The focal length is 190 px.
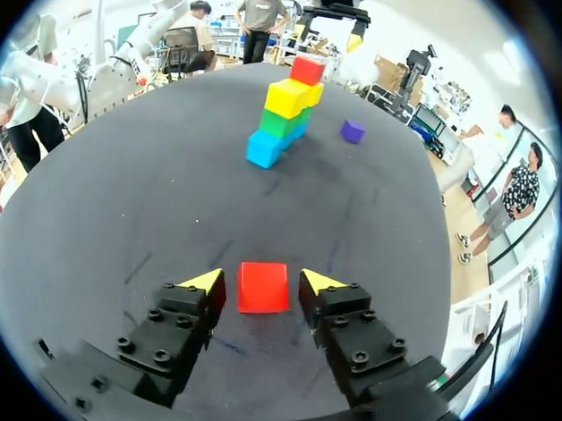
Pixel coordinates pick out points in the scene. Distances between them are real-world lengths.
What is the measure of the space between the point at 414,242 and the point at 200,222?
246mm

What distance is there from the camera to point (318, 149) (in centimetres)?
25.6

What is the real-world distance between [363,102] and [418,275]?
0.587 meters

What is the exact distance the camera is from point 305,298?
0.096m

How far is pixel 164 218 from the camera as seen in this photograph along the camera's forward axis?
14.5 cm

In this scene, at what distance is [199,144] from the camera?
211mm

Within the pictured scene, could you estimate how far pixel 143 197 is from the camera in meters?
0.150

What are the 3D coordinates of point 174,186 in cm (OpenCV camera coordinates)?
(-10.6, -2.4, 16.7)

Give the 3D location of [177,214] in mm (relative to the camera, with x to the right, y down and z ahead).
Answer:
(-92, 4, 151)

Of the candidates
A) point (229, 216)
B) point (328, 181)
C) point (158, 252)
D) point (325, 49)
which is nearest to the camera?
point (158, 252)

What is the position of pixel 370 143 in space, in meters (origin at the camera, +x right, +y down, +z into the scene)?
(0.173, -0.127, 0.319)

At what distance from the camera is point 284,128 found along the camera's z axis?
0.186m

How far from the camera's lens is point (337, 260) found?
160 millimetres

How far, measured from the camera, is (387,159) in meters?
0.299

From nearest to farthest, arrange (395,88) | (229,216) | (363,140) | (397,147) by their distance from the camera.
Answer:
(229,216) → (363,140) → (397,147) → (395,88)

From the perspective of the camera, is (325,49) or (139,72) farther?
(325,49)

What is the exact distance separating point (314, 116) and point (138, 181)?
0.312 m

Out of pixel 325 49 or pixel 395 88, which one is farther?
pixel 395 88

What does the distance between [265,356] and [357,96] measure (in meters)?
0.739

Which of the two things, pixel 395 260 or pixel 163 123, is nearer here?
pixel 395 260

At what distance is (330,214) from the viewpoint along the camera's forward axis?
190mm

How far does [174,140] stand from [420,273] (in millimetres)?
348

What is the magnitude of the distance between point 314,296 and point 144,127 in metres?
0.310
